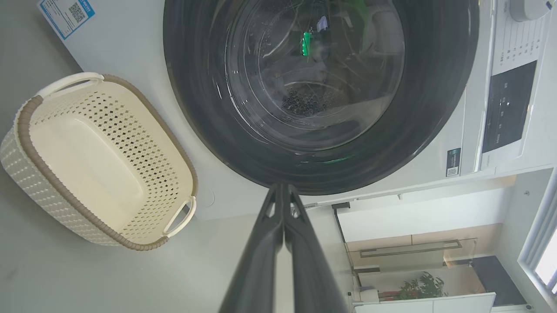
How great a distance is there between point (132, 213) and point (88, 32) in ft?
1.049

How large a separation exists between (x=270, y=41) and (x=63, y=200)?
36.0 cm

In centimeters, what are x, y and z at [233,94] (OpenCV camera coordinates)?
(-8.1, -12.5, 36.7)

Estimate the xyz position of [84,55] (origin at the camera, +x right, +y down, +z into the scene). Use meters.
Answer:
(-0.340, -0.195, 0.349)

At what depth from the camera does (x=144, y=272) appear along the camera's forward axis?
1.570 feet

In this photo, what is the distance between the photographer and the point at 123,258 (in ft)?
1.421

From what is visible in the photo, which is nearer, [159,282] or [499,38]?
[499,38]

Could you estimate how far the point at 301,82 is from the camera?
1.219 feet

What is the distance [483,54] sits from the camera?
0.320 meters

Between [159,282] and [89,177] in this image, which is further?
[159,282]

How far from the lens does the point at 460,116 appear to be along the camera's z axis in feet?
1.209

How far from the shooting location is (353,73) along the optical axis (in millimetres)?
350

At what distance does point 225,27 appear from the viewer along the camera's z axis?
1.022 ft

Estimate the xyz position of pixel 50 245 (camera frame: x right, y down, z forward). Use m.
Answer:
(-0.366, 0.124, 0.317)

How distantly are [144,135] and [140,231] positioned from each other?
0.176 m

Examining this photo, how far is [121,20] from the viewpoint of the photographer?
31.5cm

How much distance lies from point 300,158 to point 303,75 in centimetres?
14.8

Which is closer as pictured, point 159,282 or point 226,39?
point 226,39

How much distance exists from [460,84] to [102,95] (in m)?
0.550

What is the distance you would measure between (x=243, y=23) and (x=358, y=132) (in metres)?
0.258

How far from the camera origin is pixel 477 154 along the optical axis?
0.411 meters
